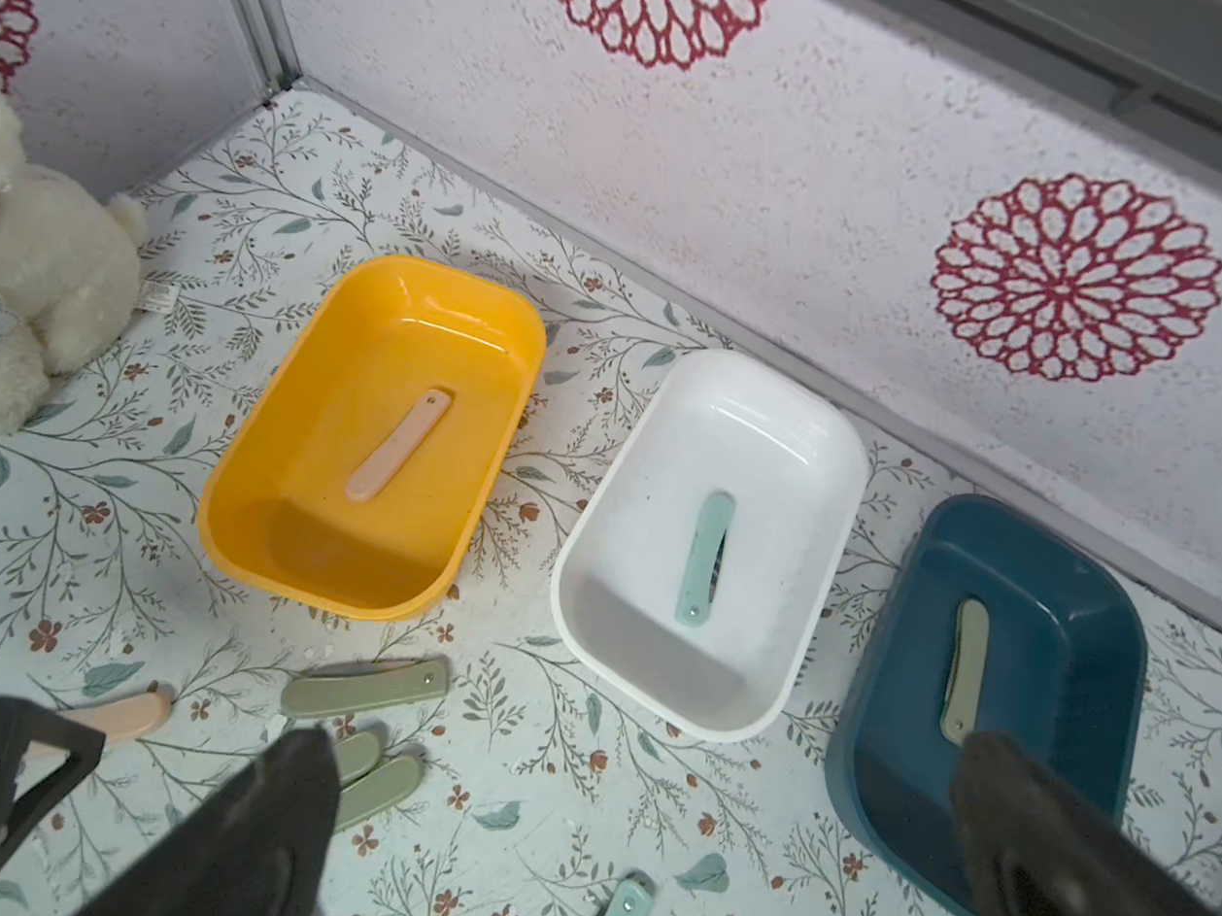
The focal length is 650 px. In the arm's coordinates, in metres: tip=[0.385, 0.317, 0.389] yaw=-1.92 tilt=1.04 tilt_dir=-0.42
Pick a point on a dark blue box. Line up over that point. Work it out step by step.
Dark blue box: pixel (884, 736)
Going straight down, the gripper lands at: (573, 829)
Error right in the image ≈ 0.213 m
Error up in the image ≈ 0.054 m
Image right, in the arm's axes = (cos(yaw), sin(yaw)) = (cos(-1.92), sin(-1.92)) = (-0.342, -0.940)
Image up, in the arm's axes = (-sin(yaw), cos(yaw)) = (0.940, -0.342)
Move = error right × image right + error up × image up = 0.213 × (-0.342, -0.940) + 0.054 × (0.940, -0.342) = (-0.022, -0.219) m
New position = tip + move = (0.385, 0.317) + (-0.022, -0.219) = (0.363, 0.098) m
Distance to move = √((-0.022)² + (-0.219)²) = 0.220 m
Already lined up (within 0.02 m)? 0.220 ≥ 0.02, so no
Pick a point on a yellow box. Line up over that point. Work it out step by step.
Yellow box: pixel (247, 526)
Going straight down, the gripper lands at: (573, 829)
Error right in the image ≈ -0.230 m
Error up in the image ≈ 0.159 m
Image right, in the arm's axes = (cos(yaw), sin(yaw)) = (cos(-1.92), sin(-1.92)) = (-0.342, -0.940)
Image up, in the arm's axes = (-sin(yaw), cos(yaw)) = (0.940, -0.342)
Move = error right × image right + error up × image up = -0.230 × (-0.342, -0.940) + 0.159 × (0.940, -0.342) = (0.228, 0.162) m
New position = tip + move = (0.385, 0.317) + (0.228, 0.162) = (0.613, 0.479) m
Distance to move = √(0.228² + 0.162²) = 0.280 m
Already lined up (within 0.02 m)? 0.280 ≥ 0.02, so no
